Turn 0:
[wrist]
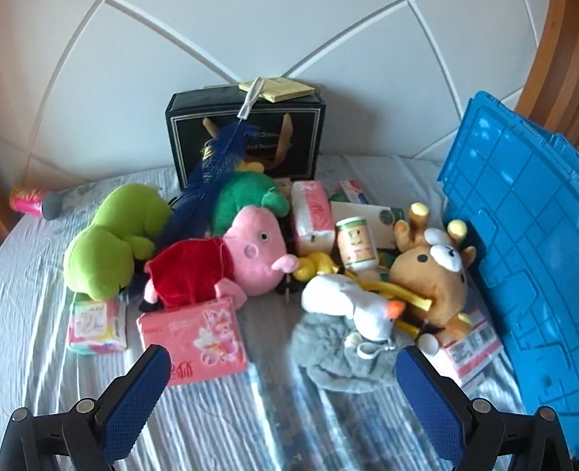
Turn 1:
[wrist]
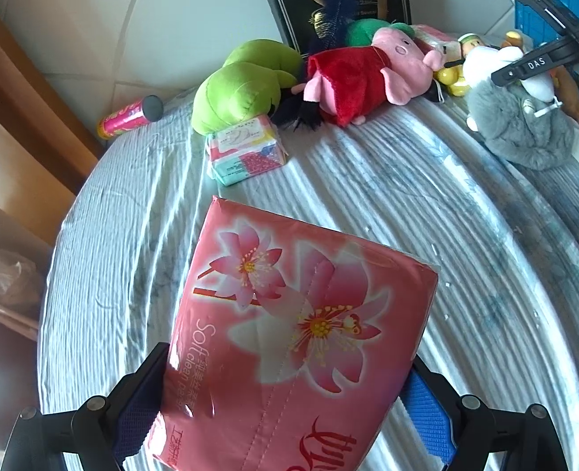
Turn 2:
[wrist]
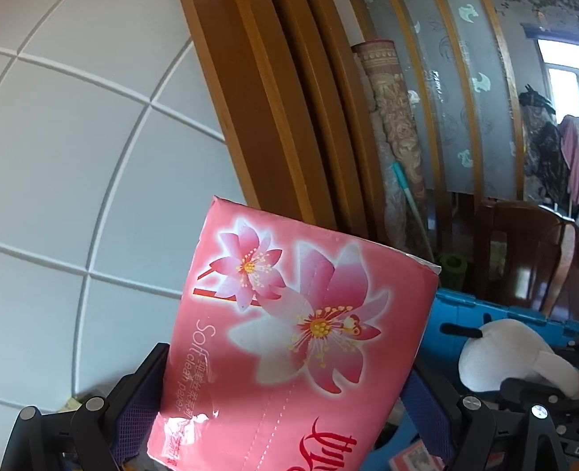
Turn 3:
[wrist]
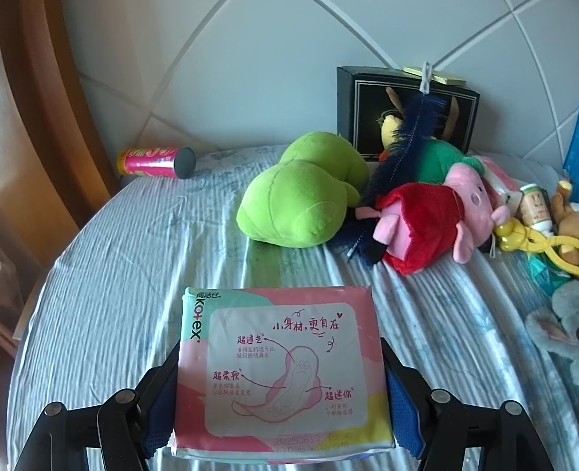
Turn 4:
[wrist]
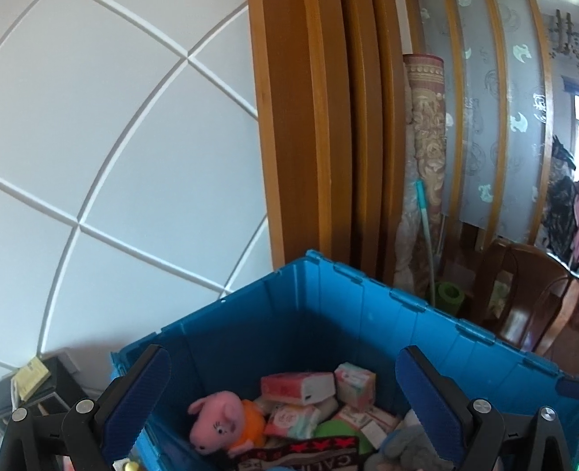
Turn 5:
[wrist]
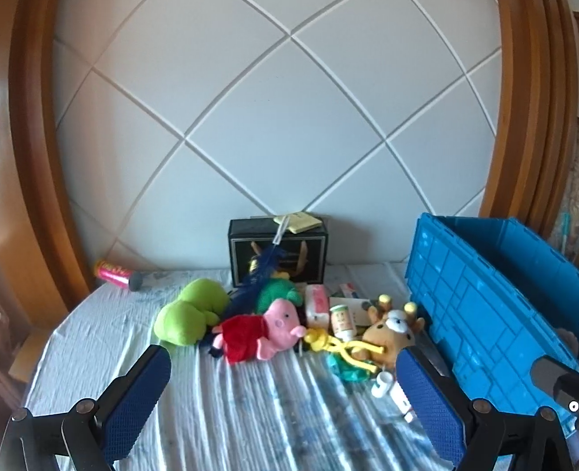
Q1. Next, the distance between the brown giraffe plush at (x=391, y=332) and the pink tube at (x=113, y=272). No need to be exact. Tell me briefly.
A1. About 84 cm.

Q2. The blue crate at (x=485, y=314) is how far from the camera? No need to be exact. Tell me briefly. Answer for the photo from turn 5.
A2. Looks like 39 cm.

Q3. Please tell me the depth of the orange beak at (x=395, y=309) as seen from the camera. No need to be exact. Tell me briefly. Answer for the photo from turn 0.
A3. Maybe 27 cm.

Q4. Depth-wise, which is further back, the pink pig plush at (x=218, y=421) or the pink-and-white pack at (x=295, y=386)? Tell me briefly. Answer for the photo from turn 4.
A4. The pink-and-white pack sits farther back.

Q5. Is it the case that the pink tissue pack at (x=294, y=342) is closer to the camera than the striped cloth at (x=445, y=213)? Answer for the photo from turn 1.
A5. yes

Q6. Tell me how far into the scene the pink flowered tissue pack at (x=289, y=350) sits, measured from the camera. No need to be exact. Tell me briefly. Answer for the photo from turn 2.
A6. Looks like 8 cm.

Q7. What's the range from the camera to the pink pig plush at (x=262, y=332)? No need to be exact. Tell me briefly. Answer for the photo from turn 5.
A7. It's roughly 57 cm from the lens.

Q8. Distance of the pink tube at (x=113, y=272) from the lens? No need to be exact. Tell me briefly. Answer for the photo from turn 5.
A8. The camera is 77 cm from the pink tube at (x=113, y=272).

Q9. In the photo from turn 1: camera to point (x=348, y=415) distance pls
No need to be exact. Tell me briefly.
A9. I'd estimate 7 cm.

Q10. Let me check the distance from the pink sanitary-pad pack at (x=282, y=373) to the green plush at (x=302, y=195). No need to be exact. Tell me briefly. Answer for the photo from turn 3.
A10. Roughly 23 cm.

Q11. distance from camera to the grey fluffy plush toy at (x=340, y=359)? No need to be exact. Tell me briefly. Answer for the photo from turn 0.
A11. About 29 cm from the camera.

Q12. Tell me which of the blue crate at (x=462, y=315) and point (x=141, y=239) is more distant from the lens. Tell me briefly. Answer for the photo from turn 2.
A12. Point (x=141, y=239) is the farther one.

